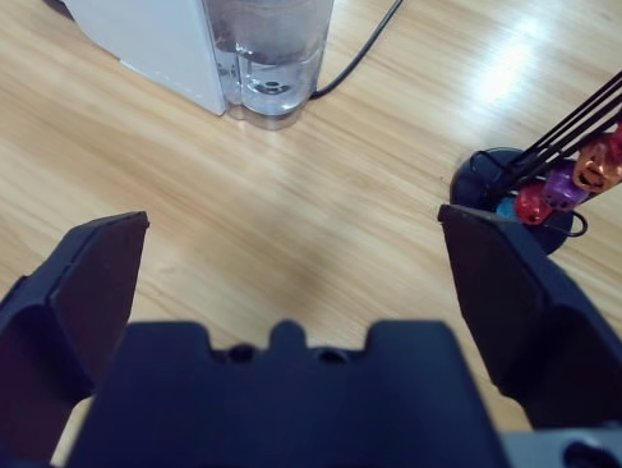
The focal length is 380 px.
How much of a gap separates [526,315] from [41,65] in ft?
1.564

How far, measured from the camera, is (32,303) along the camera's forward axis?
66mm

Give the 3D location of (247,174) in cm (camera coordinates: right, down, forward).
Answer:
(-6.1, -5.7, 36.0)

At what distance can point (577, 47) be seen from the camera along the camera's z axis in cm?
43.5

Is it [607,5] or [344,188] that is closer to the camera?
[344,188]

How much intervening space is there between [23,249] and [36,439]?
325mm

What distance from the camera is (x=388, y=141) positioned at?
383 millimetres

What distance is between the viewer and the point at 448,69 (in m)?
0.413

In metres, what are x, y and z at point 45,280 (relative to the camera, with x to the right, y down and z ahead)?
(-0.053, 0.009, 0.072)

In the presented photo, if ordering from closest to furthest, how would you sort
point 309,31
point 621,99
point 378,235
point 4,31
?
point 621,99, point 309,31, point 378,235, point 4,31

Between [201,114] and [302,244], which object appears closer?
[302,244]

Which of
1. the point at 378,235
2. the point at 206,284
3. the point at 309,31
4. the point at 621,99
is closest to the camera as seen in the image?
the point at 621,99

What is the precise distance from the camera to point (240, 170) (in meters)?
0.361

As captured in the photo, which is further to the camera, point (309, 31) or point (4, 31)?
point (4, 31)

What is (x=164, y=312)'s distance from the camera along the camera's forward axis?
1.040ft

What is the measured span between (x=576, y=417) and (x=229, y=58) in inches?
11.90

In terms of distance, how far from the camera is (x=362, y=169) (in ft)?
1.219

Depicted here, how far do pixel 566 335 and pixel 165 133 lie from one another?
367 millimetres

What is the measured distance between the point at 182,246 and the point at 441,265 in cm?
23.5

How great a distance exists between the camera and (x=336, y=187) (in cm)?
36.4

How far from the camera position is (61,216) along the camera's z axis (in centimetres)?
33.2

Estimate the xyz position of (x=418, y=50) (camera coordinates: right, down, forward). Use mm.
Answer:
(115, -198, 416)

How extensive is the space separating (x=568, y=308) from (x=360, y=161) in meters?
0.313
